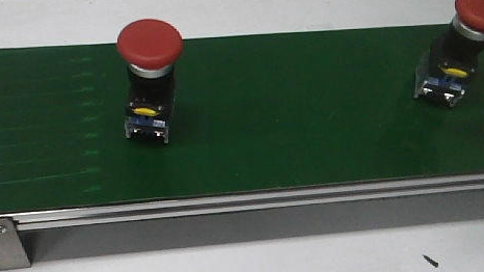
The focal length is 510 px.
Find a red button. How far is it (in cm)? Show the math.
Location: (149, 43)
Edges: (117, 44), (182, 44)
Apparent size = 182 − 117 = 65 px
True size ≈ 3.7 cm
Depth = focal length × true size ÷ apparent size = 510 × 3.7 ÷ 65 = 29.0 cm
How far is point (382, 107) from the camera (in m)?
0.37
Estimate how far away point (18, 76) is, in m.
0.38
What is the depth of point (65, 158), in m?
0.34
